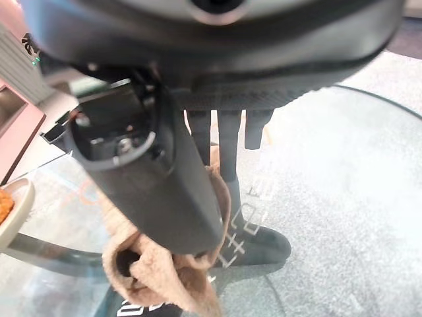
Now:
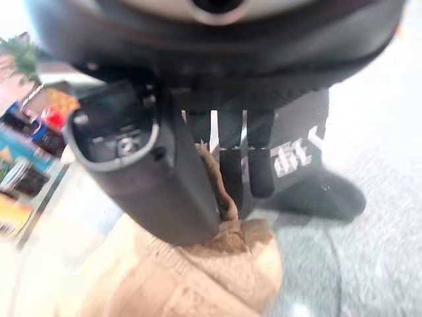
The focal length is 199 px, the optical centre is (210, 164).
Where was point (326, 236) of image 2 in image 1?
[267, 284]
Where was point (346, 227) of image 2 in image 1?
[282, 270]
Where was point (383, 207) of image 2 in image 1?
[305, 243]
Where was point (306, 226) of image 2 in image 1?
[249, 277]
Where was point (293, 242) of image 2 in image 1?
[241, 298]
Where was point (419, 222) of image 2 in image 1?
[334, 251]
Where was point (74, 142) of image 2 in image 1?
on the gripper
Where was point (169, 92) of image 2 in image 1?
on the gripper
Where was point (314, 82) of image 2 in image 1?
on the gripper
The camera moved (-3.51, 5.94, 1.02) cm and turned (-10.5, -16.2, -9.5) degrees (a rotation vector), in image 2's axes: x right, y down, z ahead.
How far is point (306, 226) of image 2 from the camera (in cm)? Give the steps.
Same point in image 1: (249, 277)
Lens distortion: small
With the camera's turn undone = (249, 277) rotated by (10.5, 16.2, 9.5) degrees = (289, 249)
Disparity in y = 249 - 226 = 23 px
Pixels from centre = 249 - 164 = 85 px
Depth = (focal length · move down - pixels from centre · move ahead) / disparity = (199 · 5.94 - 85 · 1.02) / 23 = (1182.06 - 86.7) / 23 = 1095.36 / 23 = 47.6 cm
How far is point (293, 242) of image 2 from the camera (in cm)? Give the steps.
Same point in image 1: (241, 298)
Lens distortion: small
With the camera's turn undone = (241, 298) rotated by (10.5, 16.2, 9.5) degrees = (276, 265)
Disparity in y = 265 - 242 = 23 px
Pixels from centre = 265 - 164 = 101 px
Depth = (focal length · move down - pixels from centre · move ahead) / disparity = (199 · 5.94 - 101 · 1.02) / 23 = (1182.06 - 103.02) / 23 = 1079.04 / 23 = 46.9 cm
